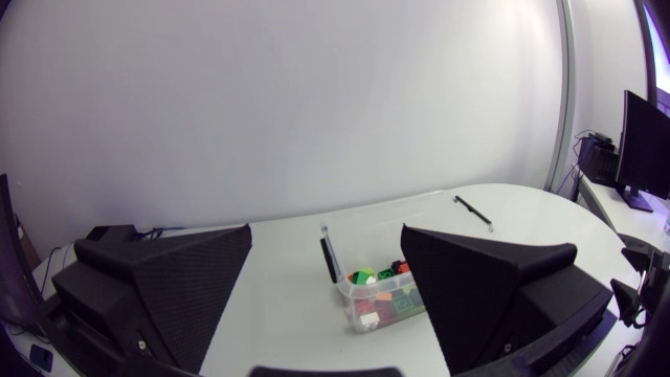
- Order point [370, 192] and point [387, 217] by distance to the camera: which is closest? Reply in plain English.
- In the comparison between point [370, 192] and point [387, 217], the closer to the camera is point [387, 217].
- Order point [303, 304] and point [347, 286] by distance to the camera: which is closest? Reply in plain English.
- In the comparison between point [303, 304] and point [347, 286], the closer to the camera is point [347, 286].
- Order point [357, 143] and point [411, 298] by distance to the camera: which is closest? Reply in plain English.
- In the comparison between point [357, 143] and point [411, 298], the closer to the camera is point [411, 298].
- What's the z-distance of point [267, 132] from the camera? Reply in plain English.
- Looking through the camera, point [267, 132] is about 64.1 centimetres away.
